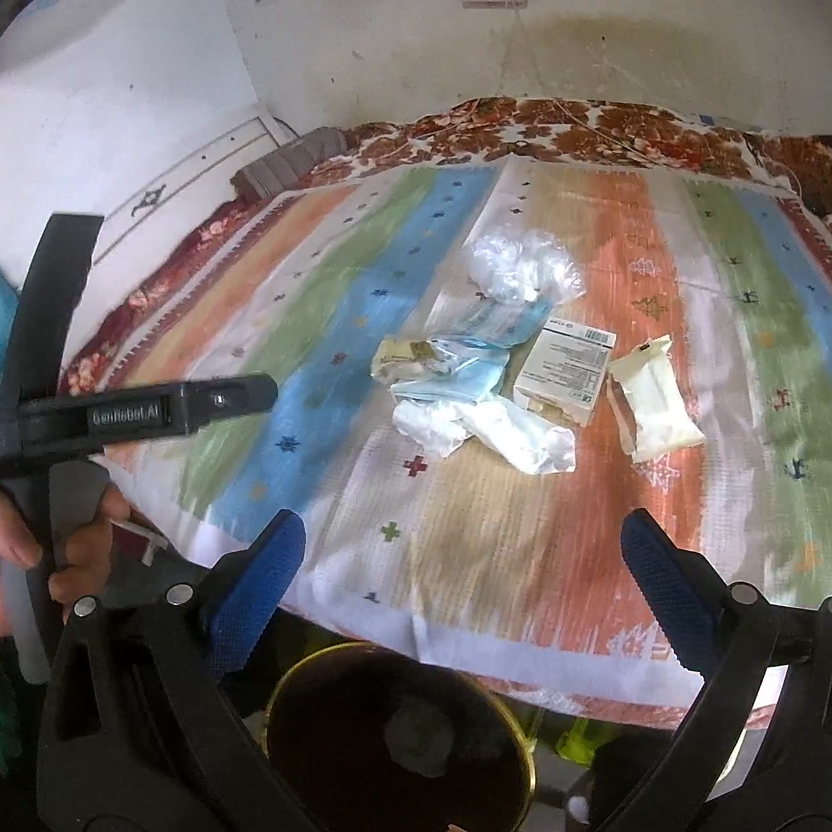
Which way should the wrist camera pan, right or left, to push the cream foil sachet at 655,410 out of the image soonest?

left

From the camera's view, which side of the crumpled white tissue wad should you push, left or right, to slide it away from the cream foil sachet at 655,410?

right

